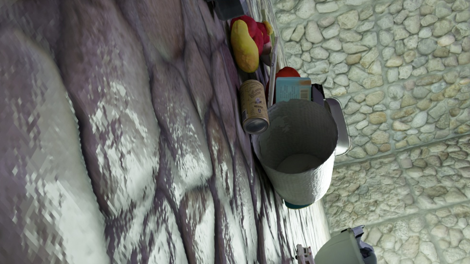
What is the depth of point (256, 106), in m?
0.63
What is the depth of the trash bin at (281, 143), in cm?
73.7
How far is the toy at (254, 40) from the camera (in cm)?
74.7
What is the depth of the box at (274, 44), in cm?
116.0
